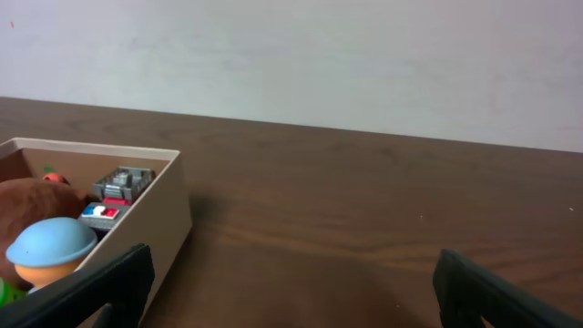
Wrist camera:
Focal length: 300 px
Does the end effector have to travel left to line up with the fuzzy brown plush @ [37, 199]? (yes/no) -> yes
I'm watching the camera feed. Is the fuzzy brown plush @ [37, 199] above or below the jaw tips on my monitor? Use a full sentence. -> In the picture, the fuzzy brown plush @ [37, 199] is above the jaw tips.
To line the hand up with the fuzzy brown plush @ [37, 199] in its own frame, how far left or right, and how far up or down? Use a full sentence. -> It's 22.0 centimetres to the left and 6.4 centimetres down in the gripper's frame.
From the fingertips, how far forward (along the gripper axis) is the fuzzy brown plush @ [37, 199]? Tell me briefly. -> Close to 14.5 centimetres.
